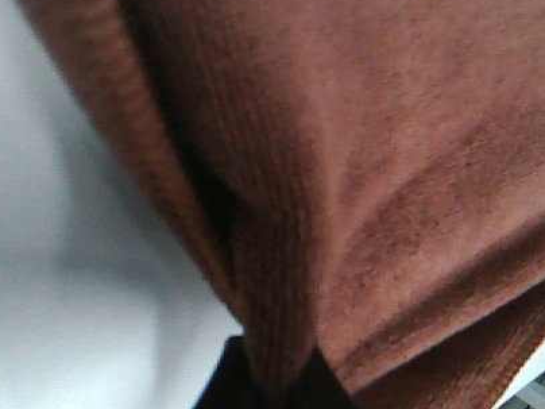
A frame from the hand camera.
Am I right that the cloth at 404,146 is closer to the camera than pixel 301,330, or not? Yes or no?
No.

in the picture how much farther away pixel 443,200 is than pixel 126,355
Just about 4.1 centimetres.

At what distance from the camera does pixel 339,92 appear?
The camera is 12.6 centimetres from pixel 339,92.

